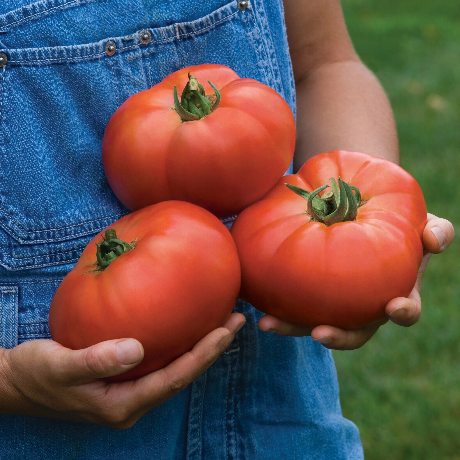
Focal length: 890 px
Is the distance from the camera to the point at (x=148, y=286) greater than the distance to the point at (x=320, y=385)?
no
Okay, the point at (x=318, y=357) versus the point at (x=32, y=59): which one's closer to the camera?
the point at (x=32, y=59)
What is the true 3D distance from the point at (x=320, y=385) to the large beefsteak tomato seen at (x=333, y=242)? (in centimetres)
18.4 centimetres
